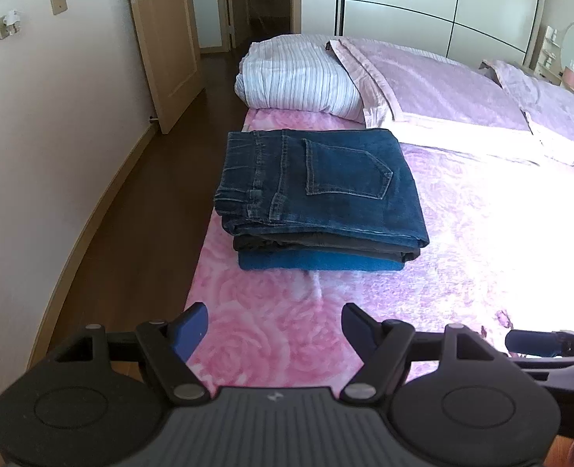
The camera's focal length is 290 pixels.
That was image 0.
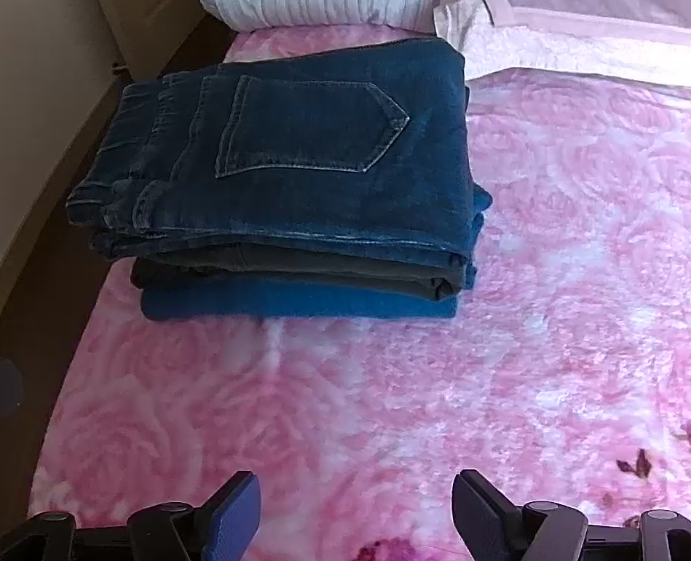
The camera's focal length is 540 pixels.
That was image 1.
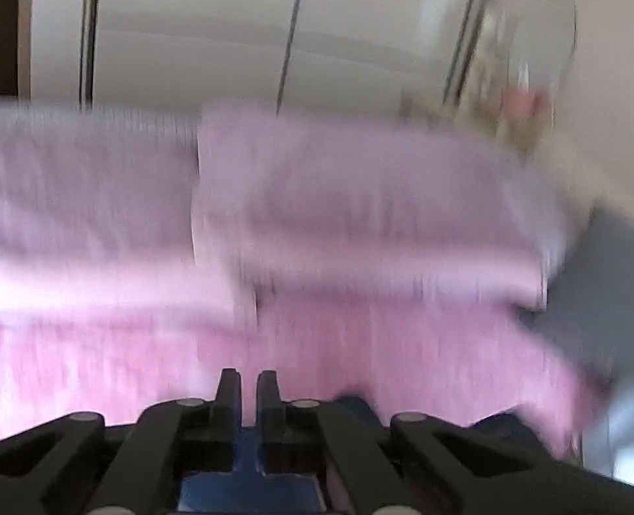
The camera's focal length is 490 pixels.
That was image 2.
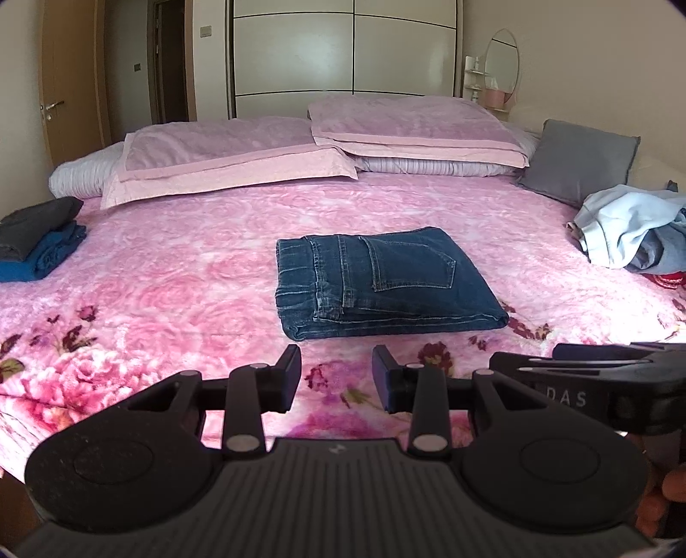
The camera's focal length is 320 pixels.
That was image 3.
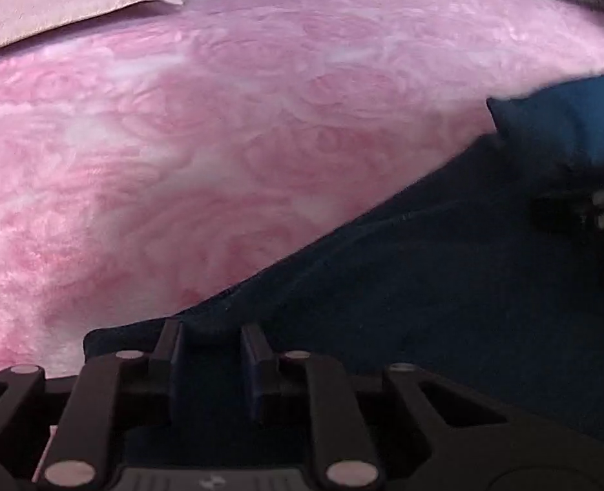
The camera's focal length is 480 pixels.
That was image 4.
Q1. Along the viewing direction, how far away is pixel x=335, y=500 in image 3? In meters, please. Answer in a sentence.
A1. That's 0.045 m.

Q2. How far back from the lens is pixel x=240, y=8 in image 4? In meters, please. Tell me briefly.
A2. 0.514 m from the camera.

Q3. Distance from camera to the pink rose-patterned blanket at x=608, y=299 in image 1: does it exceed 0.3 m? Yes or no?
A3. Yes.

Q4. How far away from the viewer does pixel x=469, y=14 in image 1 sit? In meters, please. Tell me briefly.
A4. Looks like 0.610 m.

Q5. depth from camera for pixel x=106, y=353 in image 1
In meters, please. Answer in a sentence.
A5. I'd say 0.461 m.

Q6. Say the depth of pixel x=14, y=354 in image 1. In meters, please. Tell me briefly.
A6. Approximately 1.153 m.

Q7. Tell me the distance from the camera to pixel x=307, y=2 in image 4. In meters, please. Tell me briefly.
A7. Estimated at 0.542 m.

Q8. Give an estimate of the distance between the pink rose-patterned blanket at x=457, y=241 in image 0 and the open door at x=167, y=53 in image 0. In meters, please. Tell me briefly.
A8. About 1.766 m, straight-line.

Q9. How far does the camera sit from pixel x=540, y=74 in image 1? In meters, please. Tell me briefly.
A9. Close to 0.690 m.

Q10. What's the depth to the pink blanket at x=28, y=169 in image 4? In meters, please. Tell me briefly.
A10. Maybe 0.266 m.

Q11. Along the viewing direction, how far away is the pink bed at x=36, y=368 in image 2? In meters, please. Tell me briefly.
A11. About 0.604 m from the camera.

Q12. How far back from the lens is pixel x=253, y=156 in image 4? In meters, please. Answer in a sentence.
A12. It's 0.291 m away.

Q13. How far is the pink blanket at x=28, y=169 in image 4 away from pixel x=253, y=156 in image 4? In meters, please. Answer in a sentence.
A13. It's about 0.143 m.

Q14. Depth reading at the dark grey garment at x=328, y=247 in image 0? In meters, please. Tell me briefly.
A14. Close to 0.424 m.

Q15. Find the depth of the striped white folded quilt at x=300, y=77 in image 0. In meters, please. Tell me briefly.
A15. Looks like 0.722 m.

